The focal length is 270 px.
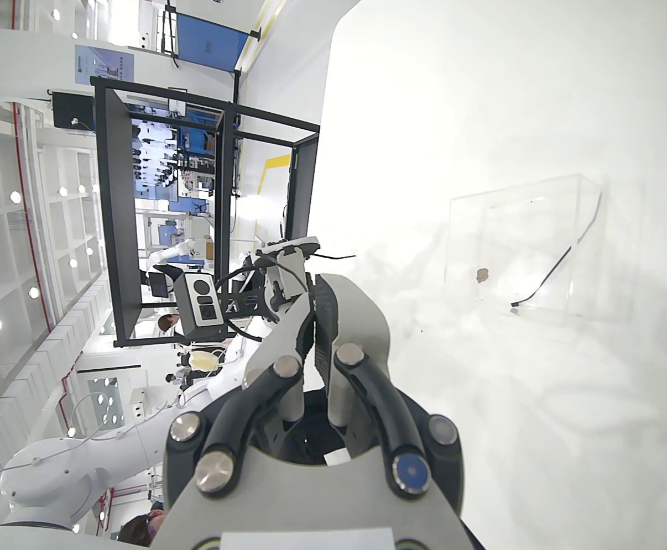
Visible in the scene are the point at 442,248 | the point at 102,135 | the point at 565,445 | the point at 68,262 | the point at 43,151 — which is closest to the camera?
the point at 565,445

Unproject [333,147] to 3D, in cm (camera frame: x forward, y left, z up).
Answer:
(50.7, 0.1, 24.1)

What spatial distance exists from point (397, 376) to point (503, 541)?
184 mm

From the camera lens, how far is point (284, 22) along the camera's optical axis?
8.077 ft

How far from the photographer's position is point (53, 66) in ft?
8.354

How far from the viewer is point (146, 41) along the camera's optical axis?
11.622ft

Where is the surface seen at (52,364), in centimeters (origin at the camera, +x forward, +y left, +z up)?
(331.0, 385.9, -123.7)

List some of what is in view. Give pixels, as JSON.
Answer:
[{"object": "clear box", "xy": [508, 207]}]

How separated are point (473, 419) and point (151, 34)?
223.82 inches

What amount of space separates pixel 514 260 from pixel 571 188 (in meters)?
0.067

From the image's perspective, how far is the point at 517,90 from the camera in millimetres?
218

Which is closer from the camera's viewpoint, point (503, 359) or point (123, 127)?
point (503, 359)

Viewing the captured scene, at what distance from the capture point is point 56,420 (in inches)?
139.60

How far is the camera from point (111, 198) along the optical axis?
737 mm

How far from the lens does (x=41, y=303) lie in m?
3.592

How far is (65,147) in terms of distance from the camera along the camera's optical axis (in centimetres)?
358.8

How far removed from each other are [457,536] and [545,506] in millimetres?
249

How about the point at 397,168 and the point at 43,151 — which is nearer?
the point at 397,168
